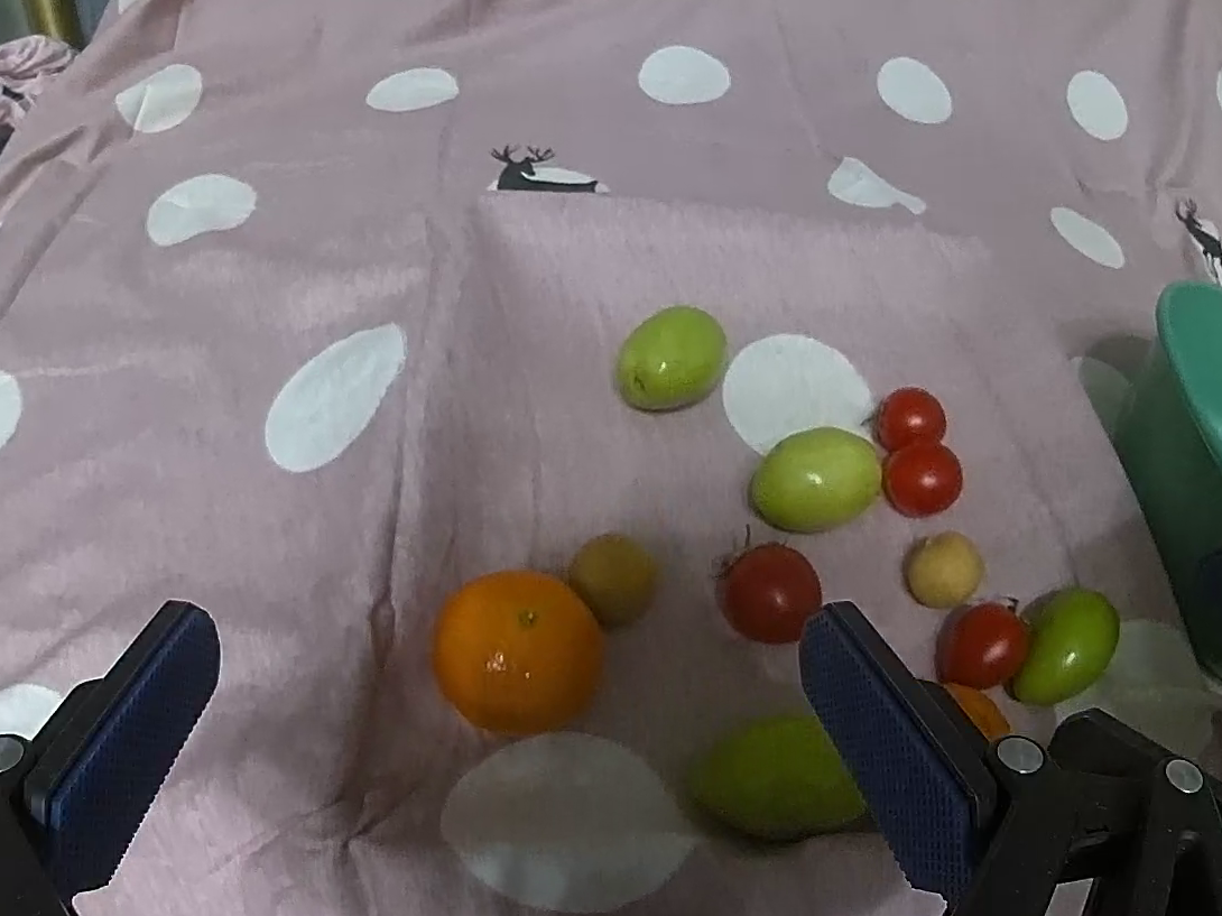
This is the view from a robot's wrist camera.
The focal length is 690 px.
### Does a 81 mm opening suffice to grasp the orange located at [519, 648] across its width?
yes

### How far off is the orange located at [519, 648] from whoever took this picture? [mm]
Maybe 165 mm.

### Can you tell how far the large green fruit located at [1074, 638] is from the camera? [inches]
Estimated at 6.1 in.

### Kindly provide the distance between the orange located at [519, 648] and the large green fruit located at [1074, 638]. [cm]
I'd say 17.8 cm.

